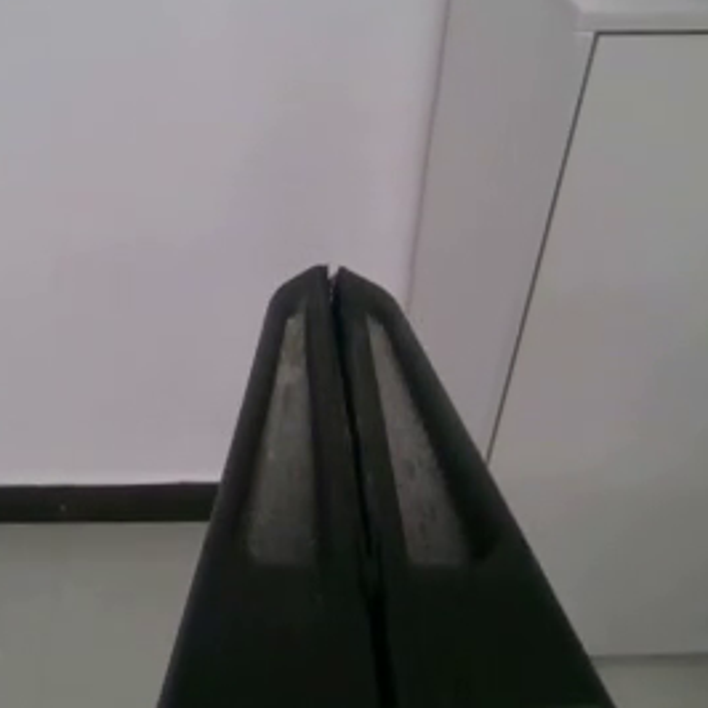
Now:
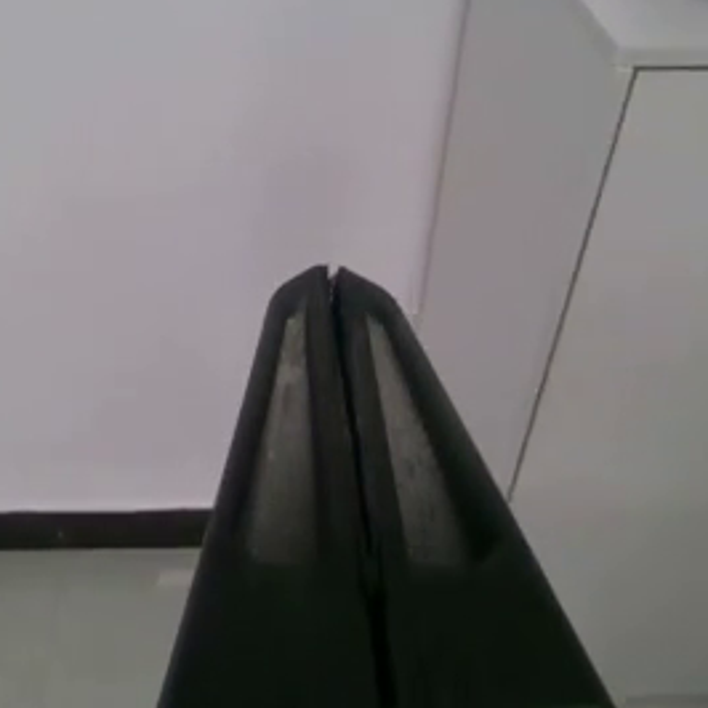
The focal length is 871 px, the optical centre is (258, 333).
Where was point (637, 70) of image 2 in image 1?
[598, 35]
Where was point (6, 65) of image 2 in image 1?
[14, 45]
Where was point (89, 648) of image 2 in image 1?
[90, 615]
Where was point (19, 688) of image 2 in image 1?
[23, 653]
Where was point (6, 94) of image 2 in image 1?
[13, 73]
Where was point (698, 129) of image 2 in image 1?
[657, 90]
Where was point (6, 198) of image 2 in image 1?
[13, 174]
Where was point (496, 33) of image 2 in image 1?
[477, 11]
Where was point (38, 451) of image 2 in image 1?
[41, 423]
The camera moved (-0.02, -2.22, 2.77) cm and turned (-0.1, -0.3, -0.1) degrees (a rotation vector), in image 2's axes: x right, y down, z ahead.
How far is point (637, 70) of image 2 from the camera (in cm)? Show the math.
Match in image 1: (598, 35)
Lens distortion: small
With the camera's turn undone = (598, 35) rotated by (0.1, 0.3, 0.1) degrees = (604, 33)
Shift in y = 33 - 70 = -37 px
Pixels from centre = 33 - 333 = -300 px
Depth = (focal length * move down - pixels from centre * move ahead) / shift = (871 * (-2.22) - (-300) * 2.77) / (-37) = (-1933.62 - (-831)) / (-37) = -1102.62 / (-37) = 29.8 cm
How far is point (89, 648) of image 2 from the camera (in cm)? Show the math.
Match in image 1: (90, 615)
Lens distortion: small
With the camera's turn undone = (90, 615) rotated by (0.1, 0.3, 0.1) degrees = (94, 613)
Shift in y = 613 - 648 = -35 px
Pixels from centre = 613 - 333 = 280 px
Depth = (focal length * move down - pixels from centre * move ahead) / shift = (871 * (-2.22) - 280 * 2.77) / (-35) = (-1933.62 - 775.6) / (-35) = -2709.22 / (-35) = 77.4 cm
